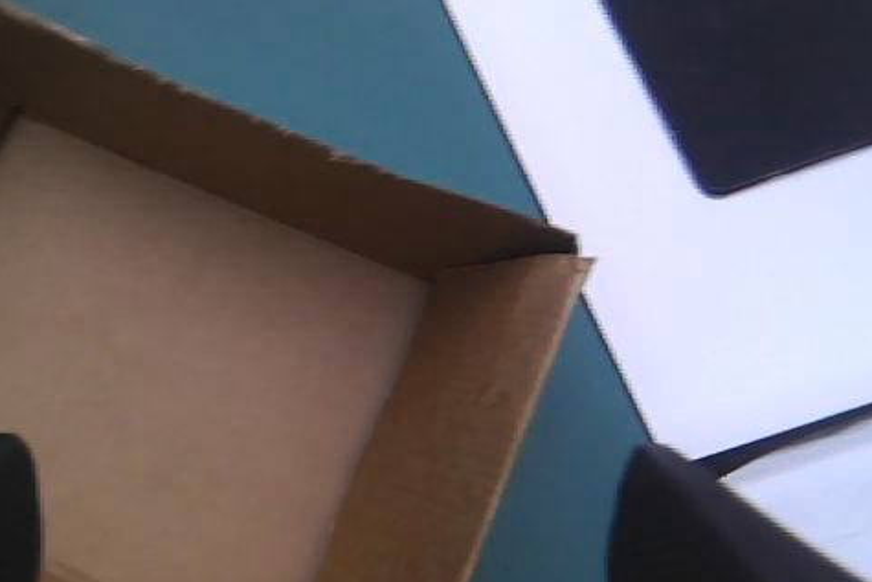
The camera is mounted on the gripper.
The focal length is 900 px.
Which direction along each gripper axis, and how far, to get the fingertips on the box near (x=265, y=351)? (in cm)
Left: 2.5 centimeters; down: 10.6 centimeters; forward: 26.0 centimeters.
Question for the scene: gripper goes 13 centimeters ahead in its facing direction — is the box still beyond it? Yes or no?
Yes.
